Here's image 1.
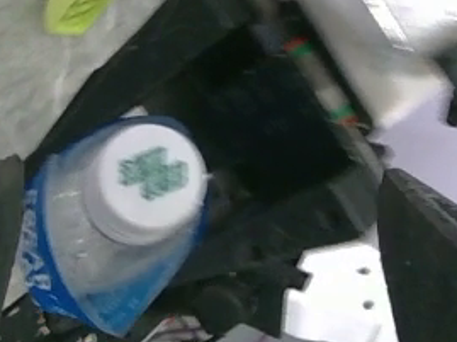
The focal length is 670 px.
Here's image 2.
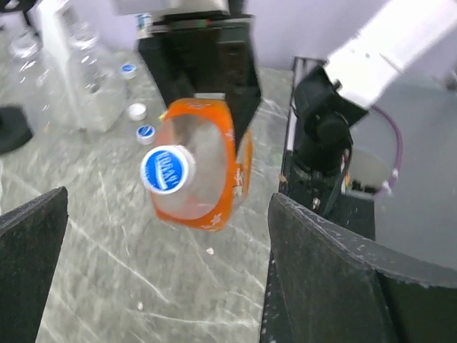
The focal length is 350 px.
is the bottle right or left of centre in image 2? left
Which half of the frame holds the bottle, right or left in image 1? left
